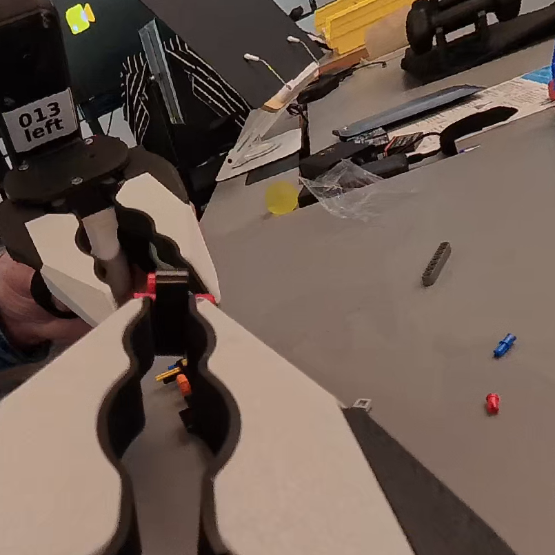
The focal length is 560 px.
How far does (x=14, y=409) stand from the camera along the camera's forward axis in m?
0.085

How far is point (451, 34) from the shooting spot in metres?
1.333

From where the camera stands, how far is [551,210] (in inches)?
19.24

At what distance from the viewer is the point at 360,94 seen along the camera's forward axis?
54.34 inches

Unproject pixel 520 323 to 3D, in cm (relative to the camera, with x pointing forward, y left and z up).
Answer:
(36.2, -13.8, -3.2)

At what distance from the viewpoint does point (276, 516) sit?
7.3cm

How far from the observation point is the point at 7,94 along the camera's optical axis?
280 mm

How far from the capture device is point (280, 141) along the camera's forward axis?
1215 mm

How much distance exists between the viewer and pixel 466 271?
44.1cm

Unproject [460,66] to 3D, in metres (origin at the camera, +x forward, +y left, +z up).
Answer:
(1.190, -0.319, 0.374)

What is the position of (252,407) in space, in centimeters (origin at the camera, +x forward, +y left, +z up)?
(9.4, 0.5, -2.3)

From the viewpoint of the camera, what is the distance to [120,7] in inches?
139.11
